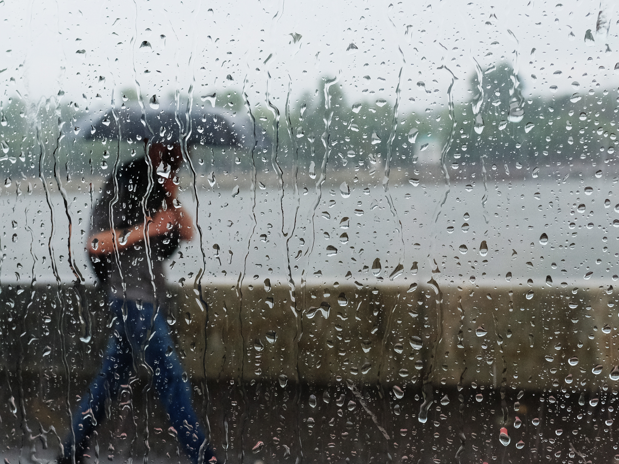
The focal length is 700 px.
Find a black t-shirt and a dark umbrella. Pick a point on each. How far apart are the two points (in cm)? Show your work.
Black t-shirt: at (127, 214), depth ≈ 336.4 cm
Dark umbrella: at (171, 126), depth ≈ 329.0 cm
Offset across the image ≈ 46.2 cm
Depth offset = 336.4 - 329.0 = 7.4 cm
Straight-line distance = √(offset across the image² + depth offset²) = √(46.2² + 7.4²) = 46.8 cm
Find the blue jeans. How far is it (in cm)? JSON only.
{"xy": [166, 383], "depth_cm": 336.0}
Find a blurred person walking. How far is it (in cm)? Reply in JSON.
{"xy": [138, 314], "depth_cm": 338.1}
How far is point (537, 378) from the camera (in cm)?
304.3
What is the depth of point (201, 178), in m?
3.28
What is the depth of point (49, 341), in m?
3.47
